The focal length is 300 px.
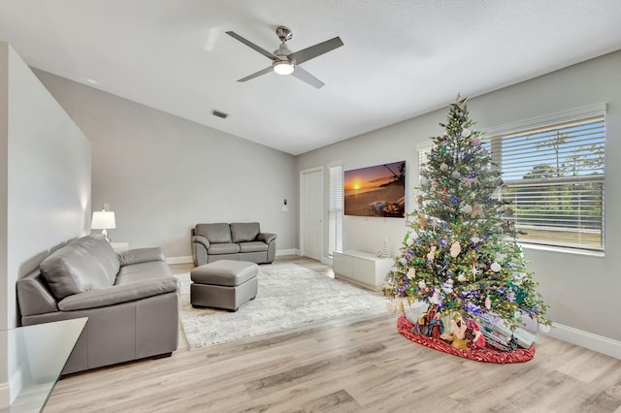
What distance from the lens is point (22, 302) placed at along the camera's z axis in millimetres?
2061

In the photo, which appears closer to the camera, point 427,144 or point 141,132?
point 427,144

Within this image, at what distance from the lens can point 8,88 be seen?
191cm

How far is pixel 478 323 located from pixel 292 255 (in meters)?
5.24

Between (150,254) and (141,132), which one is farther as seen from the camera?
(141,132)

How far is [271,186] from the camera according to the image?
762 cm

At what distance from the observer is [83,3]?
3113 millimetres

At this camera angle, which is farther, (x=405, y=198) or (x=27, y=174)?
(x=405, y=198)

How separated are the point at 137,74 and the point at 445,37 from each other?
175 inches

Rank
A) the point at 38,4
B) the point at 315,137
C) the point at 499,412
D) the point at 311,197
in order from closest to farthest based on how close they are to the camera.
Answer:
1. the point at 499,412
2. the point at 38,4
3. the point at 315,137
4. the point at 311,197

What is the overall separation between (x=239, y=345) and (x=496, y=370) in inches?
84.9

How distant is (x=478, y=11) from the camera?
228 centimetres

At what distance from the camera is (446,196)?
113 inches

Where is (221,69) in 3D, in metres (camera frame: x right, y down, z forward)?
(-1.18, -1.82, 3.98)

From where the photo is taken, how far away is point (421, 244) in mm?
2992

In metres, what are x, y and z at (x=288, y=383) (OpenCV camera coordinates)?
(-0.16, 1.28, 2.18)

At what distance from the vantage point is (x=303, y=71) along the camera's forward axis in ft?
9.40

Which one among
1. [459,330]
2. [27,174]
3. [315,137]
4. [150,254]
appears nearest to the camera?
[27,174]

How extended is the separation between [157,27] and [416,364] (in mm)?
4234

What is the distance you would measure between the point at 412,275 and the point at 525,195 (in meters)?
1.54

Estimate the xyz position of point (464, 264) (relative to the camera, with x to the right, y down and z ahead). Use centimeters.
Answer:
(137, 52, 268)

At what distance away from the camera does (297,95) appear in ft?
14.3

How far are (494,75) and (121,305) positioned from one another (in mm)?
4077
